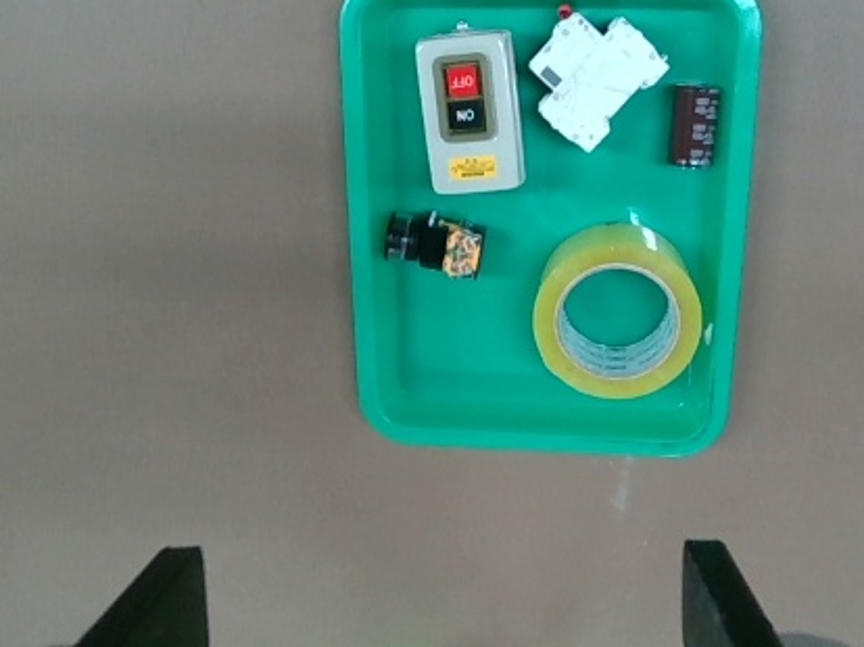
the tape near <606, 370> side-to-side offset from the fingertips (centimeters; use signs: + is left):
-8
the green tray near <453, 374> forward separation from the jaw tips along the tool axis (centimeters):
44
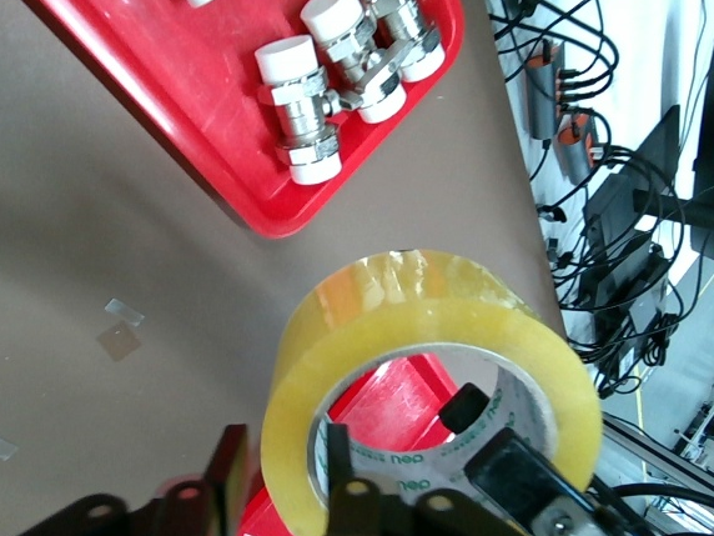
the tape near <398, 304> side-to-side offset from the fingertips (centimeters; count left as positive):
-3
